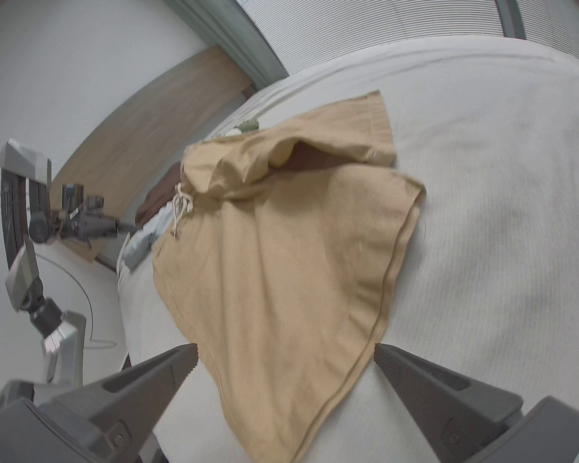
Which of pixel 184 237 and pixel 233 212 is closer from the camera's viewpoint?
pixel 233 212

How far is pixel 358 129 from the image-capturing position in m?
0.235

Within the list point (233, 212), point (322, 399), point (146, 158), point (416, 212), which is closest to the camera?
point (322, 399)

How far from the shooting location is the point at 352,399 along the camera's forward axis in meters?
0.079

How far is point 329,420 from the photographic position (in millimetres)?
77

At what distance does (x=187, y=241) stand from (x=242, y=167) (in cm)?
17.1

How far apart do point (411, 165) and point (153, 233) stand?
530mm

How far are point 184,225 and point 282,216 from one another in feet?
0.870

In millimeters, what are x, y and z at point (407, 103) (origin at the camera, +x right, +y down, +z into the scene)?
(165, -183, 218)

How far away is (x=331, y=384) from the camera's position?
0.293ft

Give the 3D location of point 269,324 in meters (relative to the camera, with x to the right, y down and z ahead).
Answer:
(-0.015, 0.071, 0.135)

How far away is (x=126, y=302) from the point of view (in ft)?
1.173

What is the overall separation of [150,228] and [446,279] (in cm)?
56.7

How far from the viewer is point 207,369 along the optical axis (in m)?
0.140

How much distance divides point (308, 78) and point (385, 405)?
0.926 m

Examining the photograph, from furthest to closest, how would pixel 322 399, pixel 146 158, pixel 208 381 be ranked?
pixel 146 158
pixel 208 381
pixel 322 399

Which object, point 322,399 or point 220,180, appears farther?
point 220,180

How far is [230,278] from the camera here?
194 mm

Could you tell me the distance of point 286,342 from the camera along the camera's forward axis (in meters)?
0.119

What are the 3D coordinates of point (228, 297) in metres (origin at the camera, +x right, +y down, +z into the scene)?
(-0.062, 0.065, 0.178)

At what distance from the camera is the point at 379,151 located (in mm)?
159

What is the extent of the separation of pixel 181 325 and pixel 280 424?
16.7 centimetres
